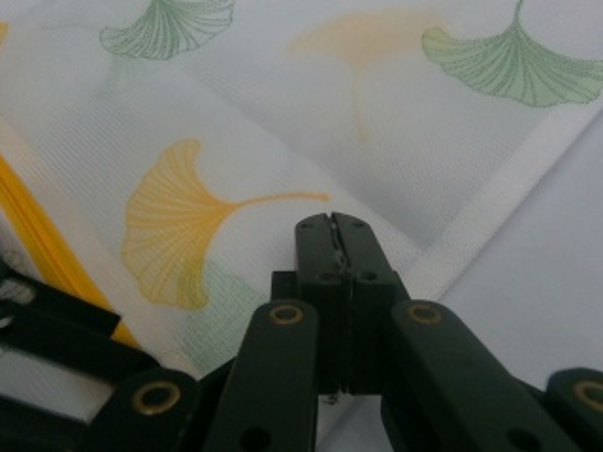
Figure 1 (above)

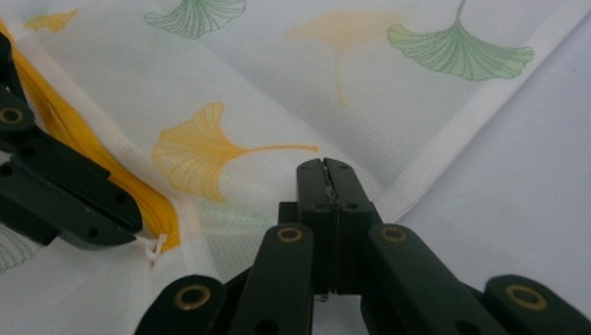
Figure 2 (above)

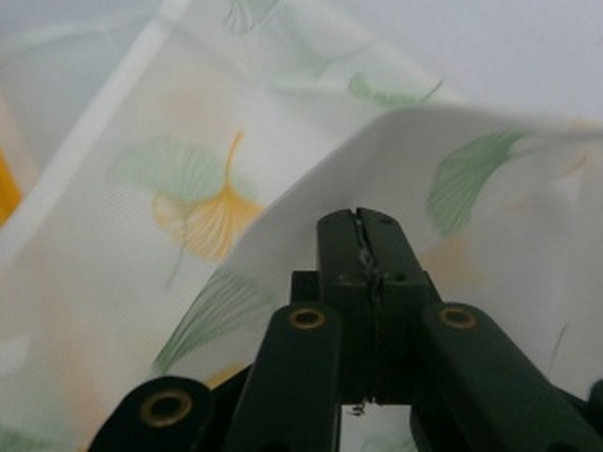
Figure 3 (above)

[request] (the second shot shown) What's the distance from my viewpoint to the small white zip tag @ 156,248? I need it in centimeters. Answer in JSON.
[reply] {"estimate_cm": 9.9}
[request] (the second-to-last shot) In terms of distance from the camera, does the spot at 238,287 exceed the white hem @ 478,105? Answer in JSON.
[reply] {"estimate": false}
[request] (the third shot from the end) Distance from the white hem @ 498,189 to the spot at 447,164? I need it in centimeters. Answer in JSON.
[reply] {"estimate_cm": 1.5}
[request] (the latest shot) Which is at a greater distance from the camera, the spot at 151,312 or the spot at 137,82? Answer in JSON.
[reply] {"estimate": "spot at 137,82"}
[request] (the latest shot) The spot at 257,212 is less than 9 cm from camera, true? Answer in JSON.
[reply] {"estimate": false}
